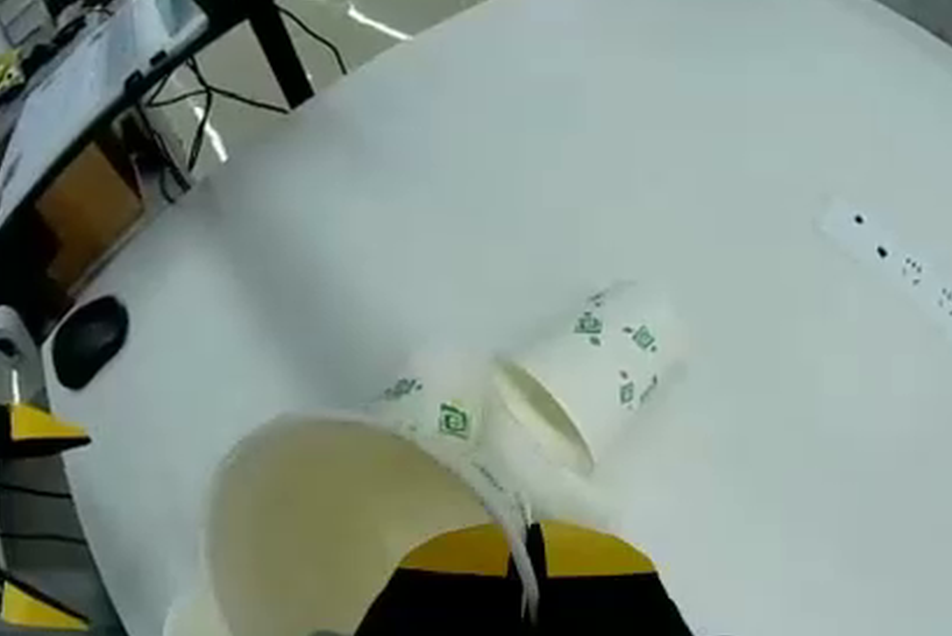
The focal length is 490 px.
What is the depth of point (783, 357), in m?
0.27
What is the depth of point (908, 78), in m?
0.44
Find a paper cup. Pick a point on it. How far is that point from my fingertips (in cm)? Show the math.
Where the fingertips would meet: pixel (565, 479), depth ≈ 12.8 cm
Paper cup: pixel (576, 385), depth ≈ 20.4 cm
Forward = object depth − fingertip depth = 20.4 − 12.8 = 7.6 cm
Right of the fingertips ≈ 1.0 cm
Down from the fingertips ≈ -1.1 cm
Distance = √(forward² + right² + down²) = √(7.6² + 1.0² + (-1.1)²) = 7.7 cm
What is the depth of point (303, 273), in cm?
32.6
